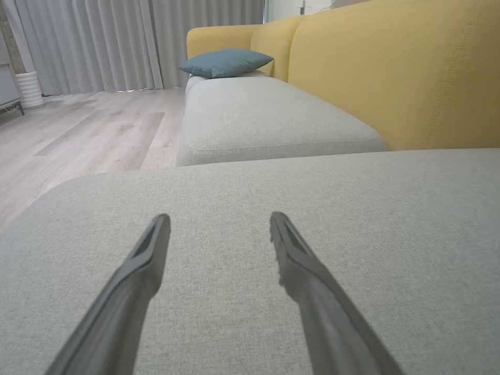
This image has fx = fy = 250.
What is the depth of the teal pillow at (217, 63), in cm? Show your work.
Physical span ≈ 59.9 cm
Edge pixels: (184, 66), (272, 59)
Apparent span = √((272 − 184)² + (66 − 59)²) = 88 px
Depth = focal length × physical span ÷ apparent span = 250 × 59.9 ÷ 88 = 170.2 cm
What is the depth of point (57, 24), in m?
3.059
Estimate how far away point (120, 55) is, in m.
3.294
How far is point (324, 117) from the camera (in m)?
0.727
